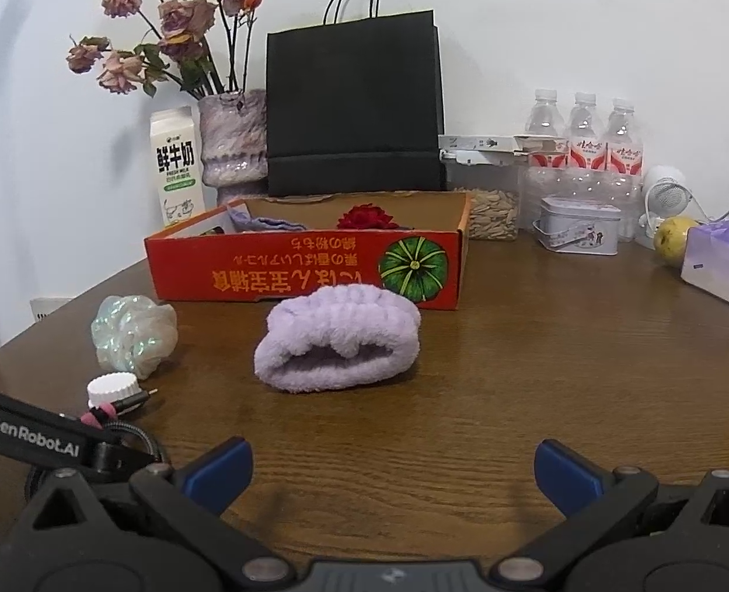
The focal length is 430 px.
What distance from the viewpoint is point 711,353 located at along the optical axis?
0.268 m

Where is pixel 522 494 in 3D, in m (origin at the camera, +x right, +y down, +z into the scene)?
(0.072, 0.091, 0.175)

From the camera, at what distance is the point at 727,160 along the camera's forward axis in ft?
1.669

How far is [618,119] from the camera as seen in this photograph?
1.759 feet

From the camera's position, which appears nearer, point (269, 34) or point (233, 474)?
point (233, 474)

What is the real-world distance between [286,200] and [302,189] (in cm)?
3.1

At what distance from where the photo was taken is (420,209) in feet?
1.843

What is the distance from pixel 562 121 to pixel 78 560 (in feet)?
2.302

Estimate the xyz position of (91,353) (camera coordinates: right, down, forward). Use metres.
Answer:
(-0.255, 0.046, 0.343)

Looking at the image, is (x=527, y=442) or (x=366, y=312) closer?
(x=527, y=442)

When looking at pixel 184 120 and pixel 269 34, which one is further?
pixel 184 120

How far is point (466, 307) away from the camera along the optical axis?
37.6 cm

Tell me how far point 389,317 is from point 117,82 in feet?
1.841

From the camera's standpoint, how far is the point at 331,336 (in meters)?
0.240

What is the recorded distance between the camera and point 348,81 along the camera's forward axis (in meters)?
0.545

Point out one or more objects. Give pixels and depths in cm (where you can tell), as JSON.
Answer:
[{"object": "pear", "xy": [672, 237], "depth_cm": 44.2}, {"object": "tin", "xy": [578, 226], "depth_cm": 50.8}, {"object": "box", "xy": [307, 269], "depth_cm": 38.5}, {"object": "cap", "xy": [111, 389], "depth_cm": 23.6}, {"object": "cable", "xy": [149, 436]}, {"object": "lilac towel", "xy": [339, 345], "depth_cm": 24.1}]

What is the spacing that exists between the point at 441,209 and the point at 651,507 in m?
0.516

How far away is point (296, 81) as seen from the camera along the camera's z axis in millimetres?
564
